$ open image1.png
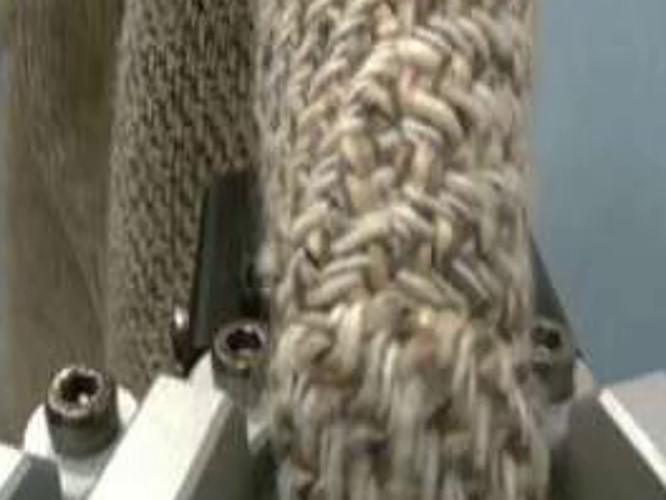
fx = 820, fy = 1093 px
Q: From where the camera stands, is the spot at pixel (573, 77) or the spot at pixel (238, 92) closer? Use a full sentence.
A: Out of the spot at pixel (573, 77) and the spot at pixel (238, 92), closest to the camera is the spot at pixel (238, 92).
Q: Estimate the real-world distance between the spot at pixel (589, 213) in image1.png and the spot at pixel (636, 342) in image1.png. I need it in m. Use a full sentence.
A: The estimated distance from the spot at pixel (636, 342) in image1.png to the spot at pixel (589, 213) in image1.png is 0.091 m.
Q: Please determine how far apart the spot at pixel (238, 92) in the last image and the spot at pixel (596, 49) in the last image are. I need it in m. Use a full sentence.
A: As the crow flies, the spot at pixel (238, 92) in the last image to the spot at pixel (596, 49) in the last image is 0.616 m.
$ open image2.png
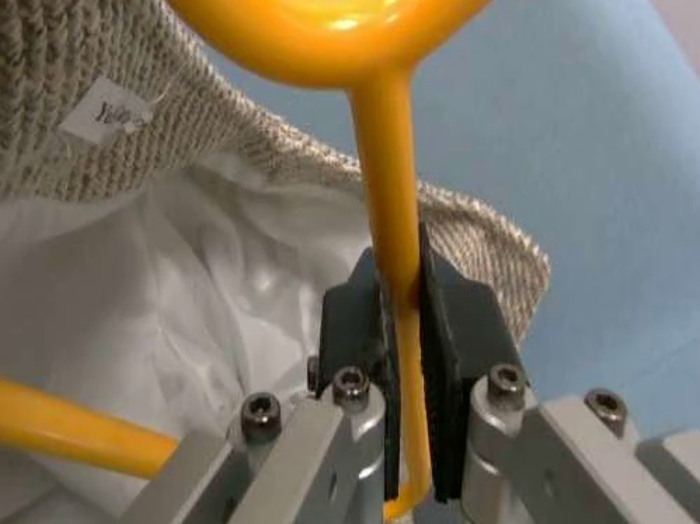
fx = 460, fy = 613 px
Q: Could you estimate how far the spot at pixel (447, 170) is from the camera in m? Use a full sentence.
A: Along the camera's viewing axis, the spot at pixel (447, 170) is 0.496 m out.
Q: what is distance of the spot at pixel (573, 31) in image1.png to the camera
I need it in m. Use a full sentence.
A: The spot at pixel (573, 31) in image1.png appears at a camera distance of 0.728 m.
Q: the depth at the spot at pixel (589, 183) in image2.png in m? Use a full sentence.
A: Looking through the camera, the spot at pixel (589, 183) in image2.png is about 0.464 m away.
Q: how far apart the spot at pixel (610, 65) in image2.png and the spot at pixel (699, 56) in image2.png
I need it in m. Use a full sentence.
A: The Euclidean distance from the spot at pixel (610, 65) in image2.png to the spot at pixel (699, 56) in image2.png measures 0.168 m.
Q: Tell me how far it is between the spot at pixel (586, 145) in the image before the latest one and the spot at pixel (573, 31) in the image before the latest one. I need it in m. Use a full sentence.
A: Measured point to point, the spot at pixel (586, 145) in the image before the latest one and the spot at pixel (573, 31) in the image before the latest one are 0.076 m apart.
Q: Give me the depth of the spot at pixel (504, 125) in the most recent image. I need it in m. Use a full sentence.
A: The spot at pixel (504, 125) in the most recent image lies at roughly 0.467 m from the camera.
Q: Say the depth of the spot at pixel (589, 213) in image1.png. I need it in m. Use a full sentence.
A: From the lens, the spot at pixel (589, 213) in image1.png is about 0.734 m away.
